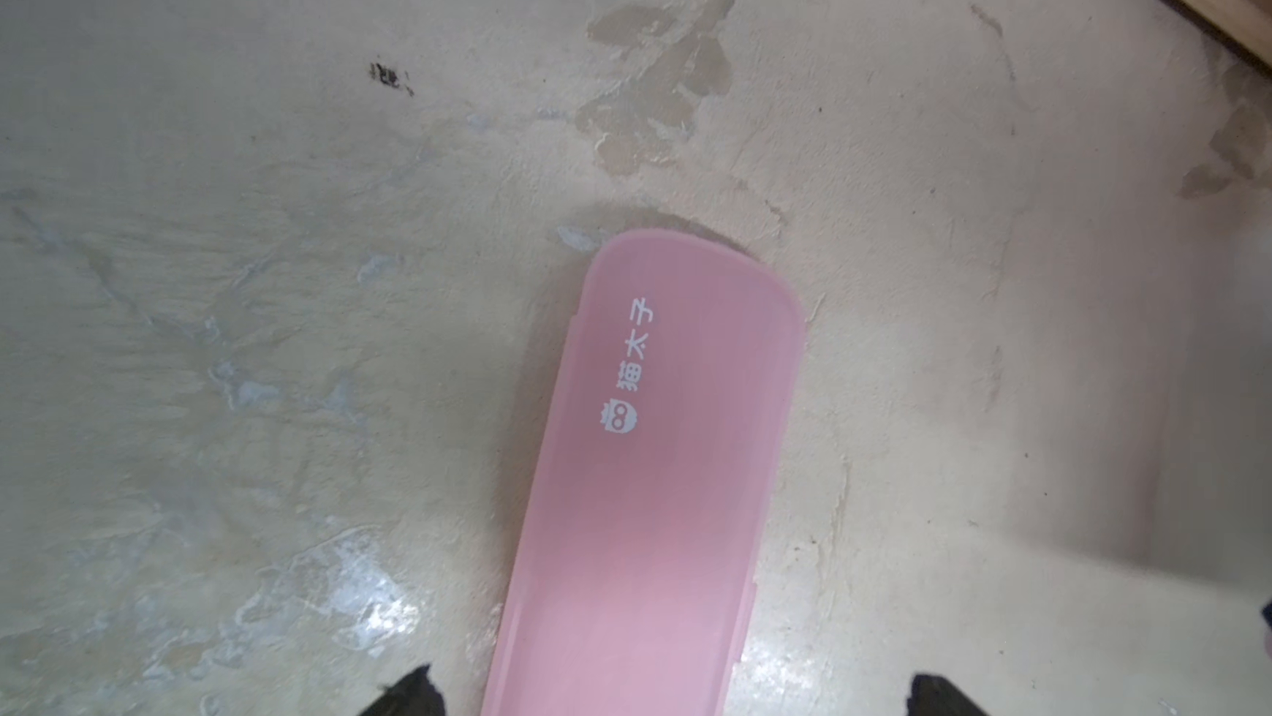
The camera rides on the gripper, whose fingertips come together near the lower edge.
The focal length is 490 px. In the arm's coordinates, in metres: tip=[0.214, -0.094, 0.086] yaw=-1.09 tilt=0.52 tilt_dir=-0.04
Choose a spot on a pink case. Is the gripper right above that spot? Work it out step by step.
Pink case: at (631, 593)
Spot straight below the gripper: (632, 596)
Gap right in the picture ≈ 0.000 m
Gap up in the picture ≈ 0.000 m
Picture right, in the arm's axes = (cos(yaw), sin(yaw)) = (cos(-1.09), sin(-1.09)) = (0.462, -0.887)
Picture up, in the arm's axes = (-sin(yaw), cos(yaw)) = (0.887, 0.462)
Move = gap right * picture right + gap up * picture up = 0.000 * (0.462, -0.887) + 0.000 * (0.887, 0.462) = (0.000, 0.000) m
New position = tip + move = (0.214, -0.094) + (0.000, 0.000) = (0.214, -0.094) m
Length of the move = sqrt(0.000^2 + 0.000^2) = 0.000 m
Lined up (within 0.02 m)? 0.000 < 0.02, so yes
